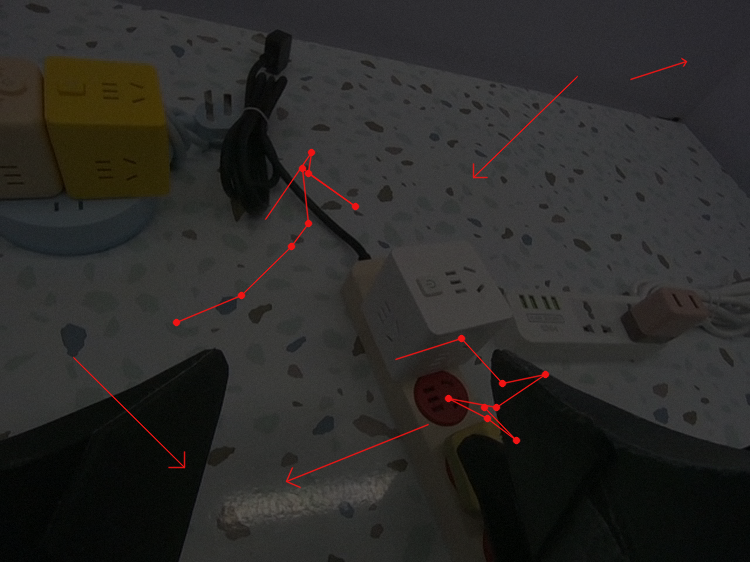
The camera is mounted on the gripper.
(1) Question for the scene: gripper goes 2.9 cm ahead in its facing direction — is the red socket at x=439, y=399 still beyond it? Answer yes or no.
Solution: Yes.
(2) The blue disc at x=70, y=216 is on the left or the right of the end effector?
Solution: Left.
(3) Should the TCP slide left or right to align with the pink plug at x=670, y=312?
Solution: Right.
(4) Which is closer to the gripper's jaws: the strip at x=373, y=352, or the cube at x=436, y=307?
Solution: The cube.
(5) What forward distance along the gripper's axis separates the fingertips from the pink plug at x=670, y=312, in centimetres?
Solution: About 12.7 cm.
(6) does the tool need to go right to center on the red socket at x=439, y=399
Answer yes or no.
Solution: Yes.
